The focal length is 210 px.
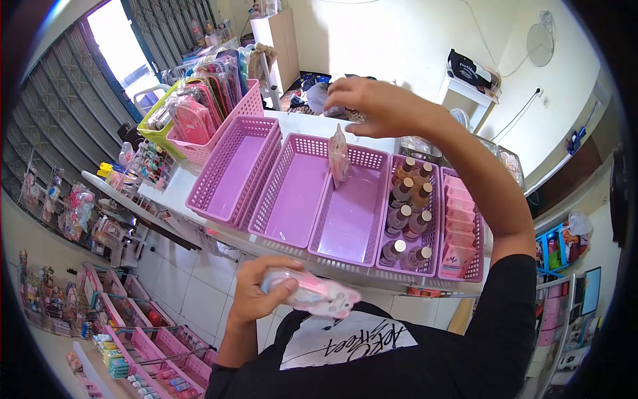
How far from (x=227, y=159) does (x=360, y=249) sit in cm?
35.9

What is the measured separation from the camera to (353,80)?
25.6 centimetres

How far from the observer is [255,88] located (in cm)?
48.7

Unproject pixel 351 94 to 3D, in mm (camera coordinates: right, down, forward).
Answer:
(50, -137, 251)

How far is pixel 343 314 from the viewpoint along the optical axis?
0.278m

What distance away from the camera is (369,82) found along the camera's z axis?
23.8cm

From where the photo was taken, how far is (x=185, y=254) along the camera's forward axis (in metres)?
1.447

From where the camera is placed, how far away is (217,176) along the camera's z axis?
1.393 ft

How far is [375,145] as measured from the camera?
511 mm

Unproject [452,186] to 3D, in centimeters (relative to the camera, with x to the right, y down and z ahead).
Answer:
(30.4, -1.9, 37.6)

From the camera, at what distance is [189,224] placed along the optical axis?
83.8 centimetres

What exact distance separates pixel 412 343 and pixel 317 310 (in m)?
0.153

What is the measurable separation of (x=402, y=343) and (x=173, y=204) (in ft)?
1.980

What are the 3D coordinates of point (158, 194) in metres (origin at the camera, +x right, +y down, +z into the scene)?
(-0.470, -0.001, 0.488)

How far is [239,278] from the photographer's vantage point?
0.250 metres

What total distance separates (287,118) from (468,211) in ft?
1.789
